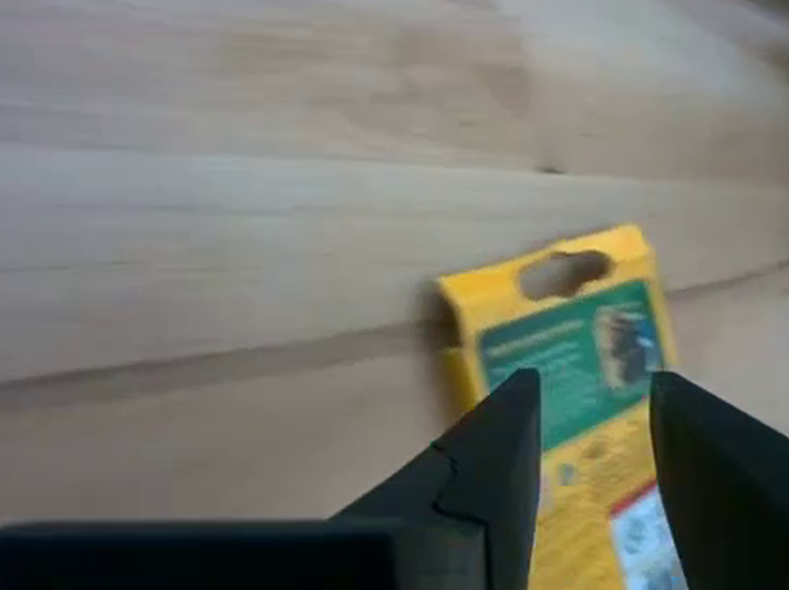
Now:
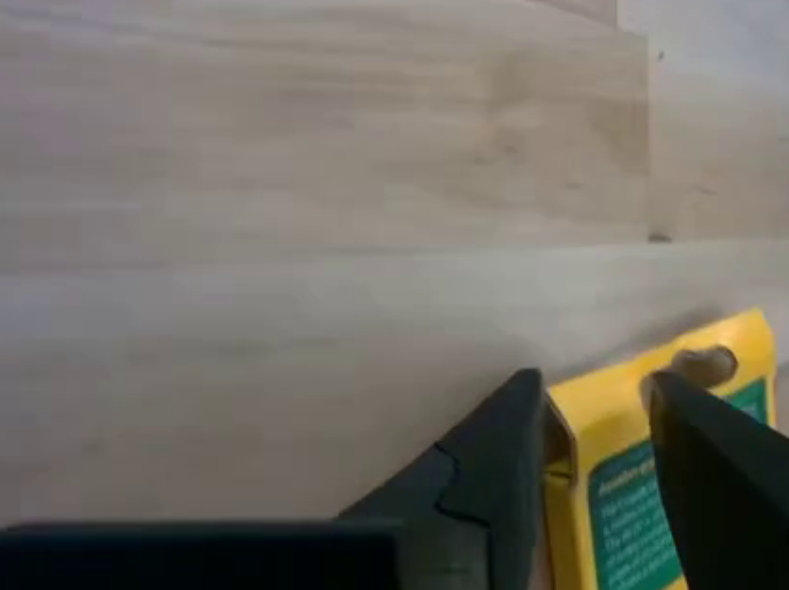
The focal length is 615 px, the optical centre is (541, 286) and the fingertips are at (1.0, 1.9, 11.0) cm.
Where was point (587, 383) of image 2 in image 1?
[474, 275]
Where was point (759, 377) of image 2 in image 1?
[637, 277]
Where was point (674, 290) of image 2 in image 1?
[562, 211]
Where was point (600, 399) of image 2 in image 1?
[485, 287]
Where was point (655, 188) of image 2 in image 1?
[541, 130]
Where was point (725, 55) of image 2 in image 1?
[599, 36]
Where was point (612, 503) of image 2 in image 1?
[502, 365]
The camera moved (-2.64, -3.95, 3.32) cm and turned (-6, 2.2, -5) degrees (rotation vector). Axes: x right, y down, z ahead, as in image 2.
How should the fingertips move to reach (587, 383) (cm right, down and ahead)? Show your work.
In image 1: (474, 275)
Lens distortion: small
Corrected for the turn = (474, 275) rotated by (6, -2.2, 5) degrees = (453, 203)
Disparity in y = 203 - 383 = -180 px
Pixels from centre = 203 - 286 = -83 px
Depth = (focal length * move down - pixels from centre * move ahead) / disparity = (615 * (-3.95) - (-83) * 3.32) / (-180) = (-2429.25 - (-275.56)) / (-180) = -2153.69 / (-180) = 12.0 cm
Right of the camera = (x - centre x) * depth / focal length = (587 - 541) * 12.0 / 615 = 0.9 cm
Down from the camera = (y - centre y) * depth / focal length = (383 - 286) * 12.0 / 615 = 1.9 cm
Offset = (right, down, depth) - fingertips = (0.9, 1.9, 12.0) - (1.0, 1.9, 11.0) = (-0.1, 0.0, 1.0) cm
Between the fingers? maybe
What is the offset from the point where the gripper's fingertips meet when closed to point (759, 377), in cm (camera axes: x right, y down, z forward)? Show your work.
In image 1: (637, 277)
Lens distortion: small
Corrected for the turn = (637, 277) rotated by (6, -2.2, 5) degrees = (617, 220)
Disparity in y = 220 - 377 = -157 px
Pixels from centre = 220 - 286 = -66 px
Depth = (focal length * move down - pixels from centre * move ahead) / disparity = (615 * (-3.95) - (-66) * 3.32) / (-157) = (-2429.25 - (-219.12)) / (-157) = -2210.13 / (-157) = 14.1 cm
Right of the camera = (x - centre x) * depth / focal length = (759 - 541) * 14.1 / 615 = 5.0 cm
Down from the camera = (y - centre y) * depth / focal length = (377 - 286) * 14.1 / 615 = 2.1 cm
Offset = (right, down, depth) - fingertips = (5.0, 2.1, 14.1) - (1.0, 1.9, 11.0) = (4.0, 0.2, 3.1) cm
Between the fingers? no
